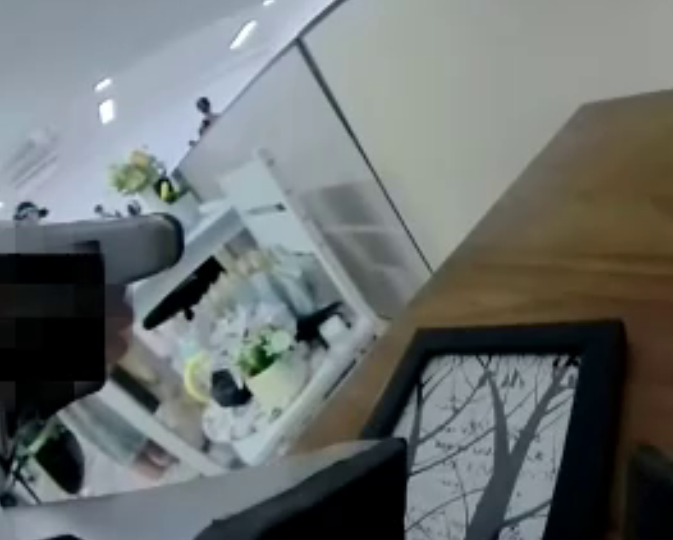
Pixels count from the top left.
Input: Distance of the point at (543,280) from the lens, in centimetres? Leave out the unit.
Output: 19.2
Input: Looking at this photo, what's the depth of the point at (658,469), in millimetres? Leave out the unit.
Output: 53
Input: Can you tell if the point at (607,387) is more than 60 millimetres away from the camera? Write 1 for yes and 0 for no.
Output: 1
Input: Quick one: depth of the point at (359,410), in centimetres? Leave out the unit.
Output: 21.3
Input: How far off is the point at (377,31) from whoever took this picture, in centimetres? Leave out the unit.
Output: 54.6
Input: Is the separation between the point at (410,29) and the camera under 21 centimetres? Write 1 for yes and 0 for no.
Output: 0
